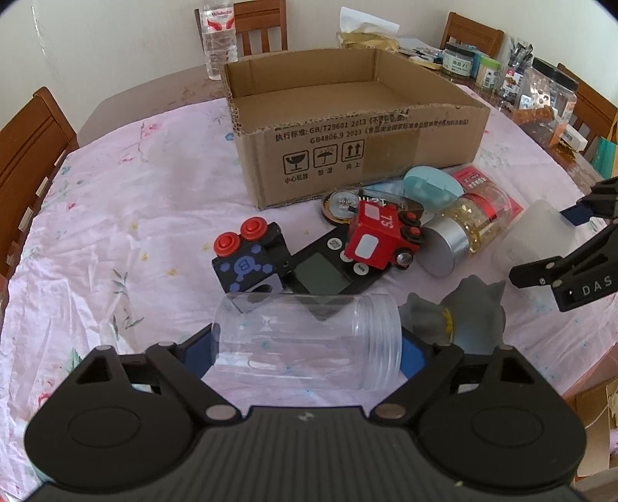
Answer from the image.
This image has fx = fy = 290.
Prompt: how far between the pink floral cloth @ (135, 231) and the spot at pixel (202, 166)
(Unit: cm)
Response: 10.2

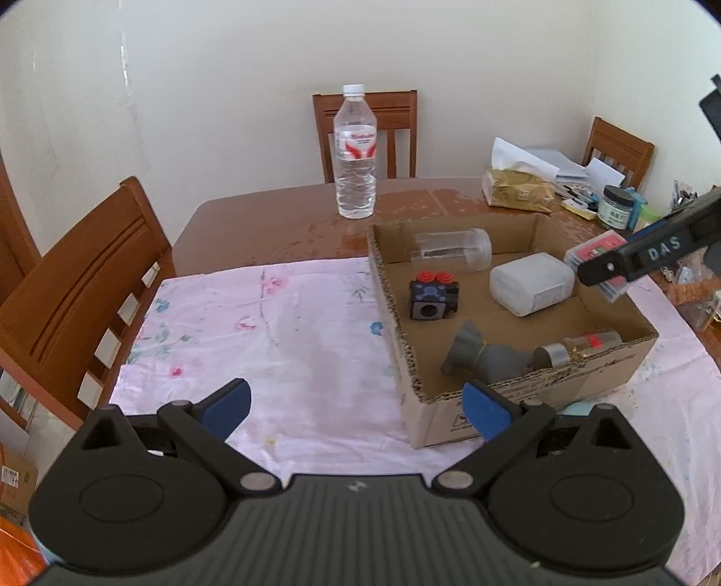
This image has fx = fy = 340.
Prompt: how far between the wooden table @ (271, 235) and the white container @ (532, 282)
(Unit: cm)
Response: 39.1

